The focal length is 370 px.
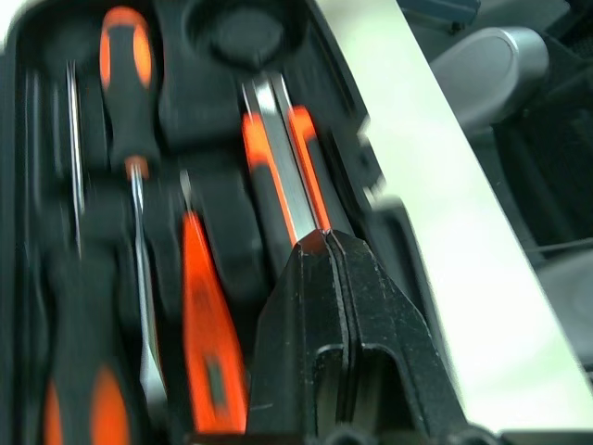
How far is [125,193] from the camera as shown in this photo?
14.2cm

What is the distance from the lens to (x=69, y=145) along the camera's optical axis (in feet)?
0.489

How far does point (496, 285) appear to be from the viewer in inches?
5.74

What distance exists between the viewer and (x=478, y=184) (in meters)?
0.162

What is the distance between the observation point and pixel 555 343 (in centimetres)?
13.9

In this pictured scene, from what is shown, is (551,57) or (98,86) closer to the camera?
(98,86)

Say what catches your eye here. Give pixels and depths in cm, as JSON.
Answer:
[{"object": "orange-and-black-handled screwdriver", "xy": [130, 92], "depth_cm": 15.3}, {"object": "slim red screwdriver", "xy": [206, 324], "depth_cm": 12.1}]

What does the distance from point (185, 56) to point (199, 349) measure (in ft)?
0.409

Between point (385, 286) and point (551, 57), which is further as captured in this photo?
point (551, 57)

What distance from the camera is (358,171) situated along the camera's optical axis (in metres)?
0.142

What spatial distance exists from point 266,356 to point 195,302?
0.240ft

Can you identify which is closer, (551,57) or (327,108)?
(327,108)

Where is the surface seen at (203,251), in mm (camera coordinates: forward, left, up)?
(131, 33, -10)

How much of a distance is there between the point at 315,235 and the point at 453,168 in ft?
0.332

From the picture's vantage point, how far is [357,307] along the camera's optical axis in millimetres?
63

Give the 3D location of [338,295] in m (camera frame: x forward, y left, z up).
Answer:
(0.065, -0.008, -0.013)

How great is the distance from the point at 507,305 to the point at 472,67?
1.002 feet

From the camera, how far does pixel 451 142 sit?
0.554ft
